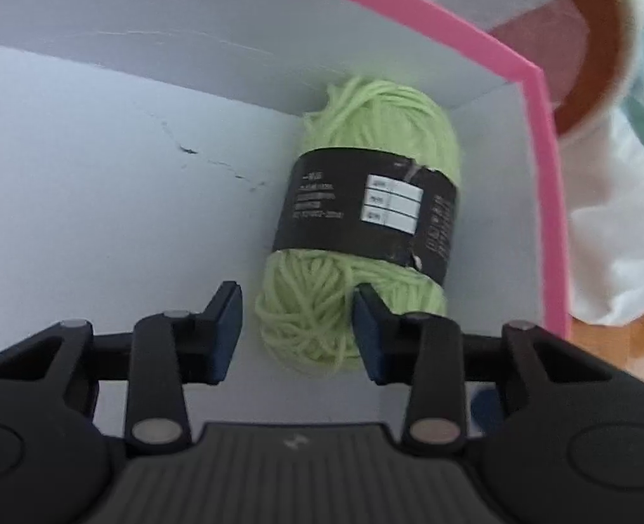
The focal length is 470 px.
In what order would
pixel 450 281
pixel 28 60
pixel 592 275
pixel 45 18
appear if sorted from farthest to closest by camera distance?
pixel 592 275 > pixel 450 281 > pixel 28 60 > pixel 45 18

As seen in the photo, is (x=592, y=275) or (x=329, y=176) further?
(x=592, y=275)

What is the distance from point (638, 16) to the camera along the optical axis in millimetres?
165

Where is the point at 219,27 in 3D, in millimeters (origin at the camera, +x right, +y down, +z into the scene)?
(-38, -87, 159)

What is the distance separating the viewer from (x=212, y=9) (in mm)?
147

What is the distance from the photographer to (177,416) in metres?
0.07

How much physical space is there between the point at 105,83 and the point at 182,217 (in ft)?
0.23

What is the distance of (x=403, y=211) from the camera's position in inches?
6.97

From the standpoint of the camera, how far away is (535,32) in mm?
205

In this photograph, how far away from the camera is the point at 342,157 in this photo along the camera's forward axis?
7.18 inches

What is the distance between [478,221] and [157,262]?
149 millimetres

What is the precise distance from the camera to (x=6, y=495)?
0.151ft

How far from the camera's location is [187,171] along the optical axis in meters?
0.21

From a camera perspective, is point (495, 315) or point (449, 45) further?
point (495, 315)

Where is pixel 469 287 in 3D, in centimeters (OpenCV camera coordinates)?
(7.1, 1.4, 22.1)

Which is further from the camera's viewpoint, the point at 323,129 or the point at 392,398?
the point at 392,398

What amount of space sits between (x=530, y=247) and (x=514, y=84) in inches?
2.92

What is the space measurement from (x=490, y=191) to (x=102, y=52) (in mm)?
187

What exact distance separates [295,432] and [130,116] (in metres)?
0.18

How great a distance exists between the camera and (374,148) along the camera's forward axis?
0.18 m

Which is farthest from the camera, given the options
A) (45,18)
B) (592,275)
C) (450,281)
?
(592,275)

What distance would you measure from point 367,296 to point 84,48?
0.506 feet

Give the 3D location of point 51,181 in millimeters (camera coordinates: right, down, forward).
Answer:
(-113, -30, 173)
